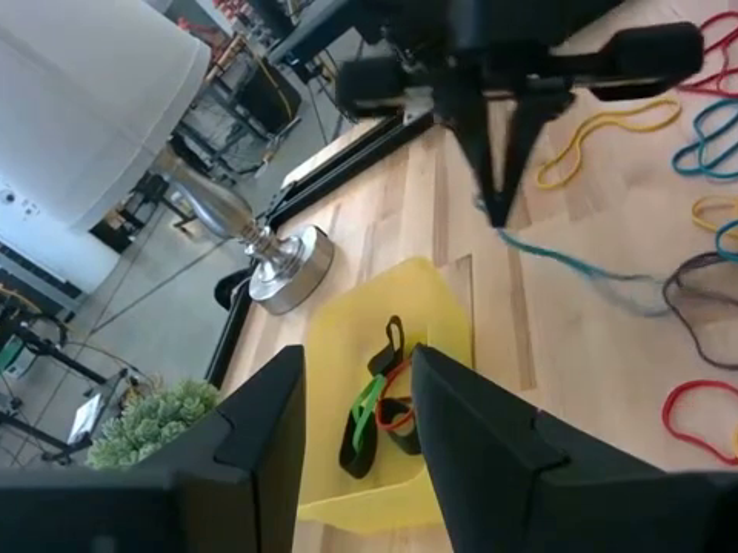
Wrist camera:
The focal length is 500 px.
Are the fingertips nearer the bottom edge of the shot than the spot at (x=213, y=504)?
no
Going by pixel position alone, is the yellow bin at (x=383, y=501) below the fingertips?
yes
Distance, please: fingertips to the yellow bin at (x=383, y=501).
approx 8 in
